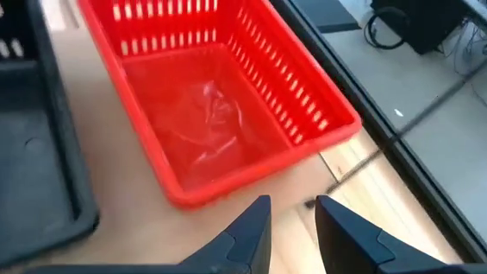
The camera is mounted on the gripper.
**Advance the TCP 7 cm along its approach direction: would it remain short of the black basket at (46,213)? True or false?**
false

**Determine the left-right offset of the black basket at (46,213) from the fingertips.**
5.2 in to the left

